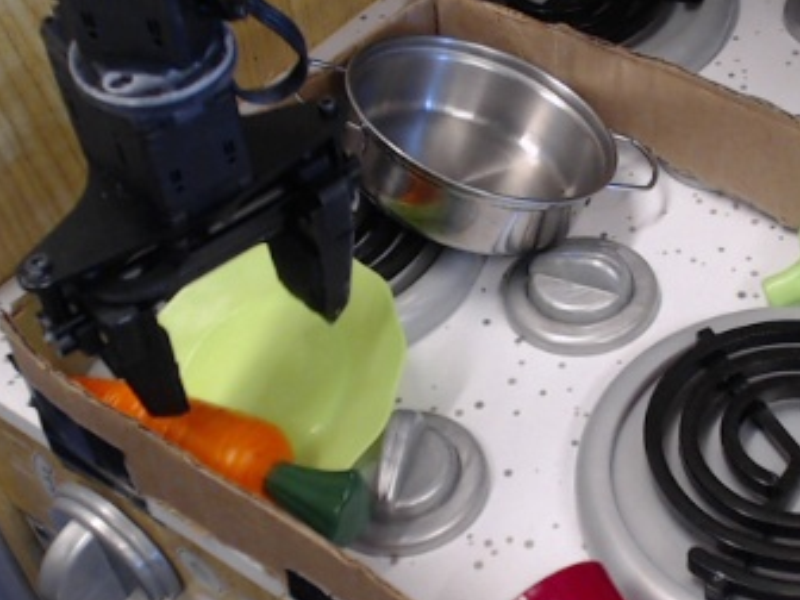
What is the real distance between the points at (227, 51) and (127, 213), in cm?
5.7
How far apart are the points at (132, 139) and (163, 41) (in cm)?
3.2
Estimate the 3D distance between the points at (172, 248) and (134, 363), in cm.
3.3
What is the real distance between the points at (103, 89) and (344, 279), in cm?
10.8
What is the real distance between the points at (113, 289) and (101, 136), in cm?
4.0
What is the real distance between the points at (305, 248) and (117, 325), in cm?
6.7
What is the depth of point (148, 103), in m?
0.343
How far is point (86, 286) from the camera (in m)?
0.378
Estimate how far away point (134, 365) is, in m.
0.390
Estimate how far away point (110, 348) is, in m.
0.382
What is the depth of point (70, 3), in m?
0.335
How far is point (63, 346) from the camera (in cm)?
38.1
